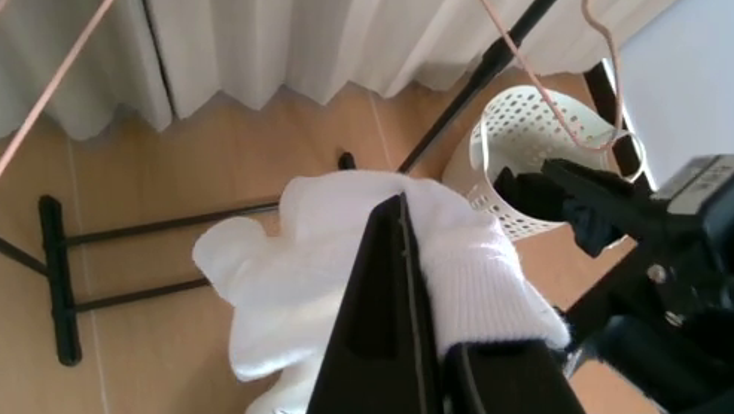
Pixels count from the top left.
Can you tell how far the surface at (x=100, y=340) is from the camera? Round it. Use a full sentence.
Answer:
Looking through the camera, the surface at (x=100, y=340) is about 112 cm away.
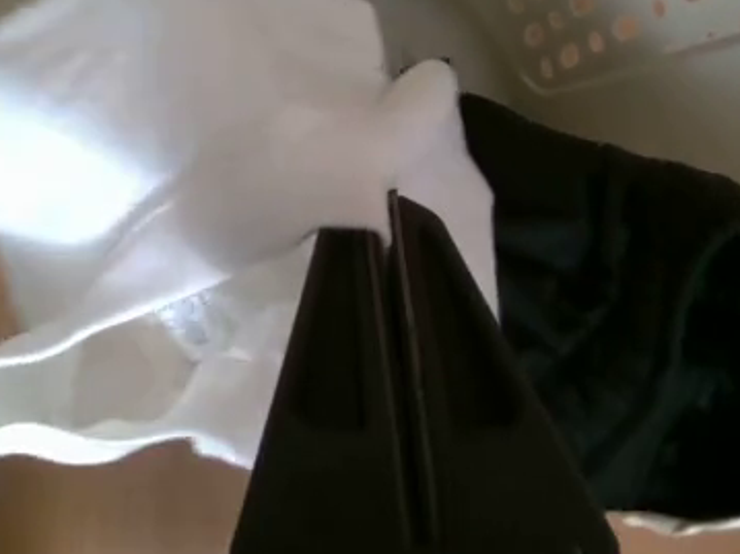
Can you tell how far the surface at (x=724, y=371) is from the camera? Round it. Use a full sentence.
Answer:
Looking through the camera, the surface at (x=724, y=371) is about 29 cm away.
